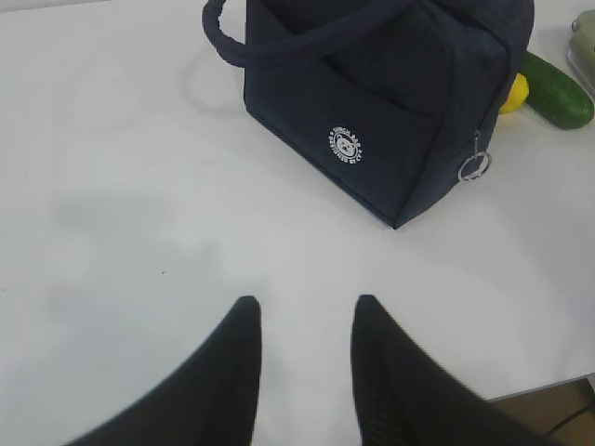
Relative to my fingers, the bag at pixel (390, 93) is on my right.
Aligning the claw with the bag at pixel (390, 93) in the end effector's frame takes 5.9 centimeters right and 3.7 centimeters up.
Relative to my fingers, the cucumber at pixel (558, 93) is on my right.
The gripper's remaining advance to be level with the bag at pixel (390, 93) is 21.7 centimeters.
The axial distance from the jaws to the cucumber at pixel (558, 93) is 36.8 centimeters.
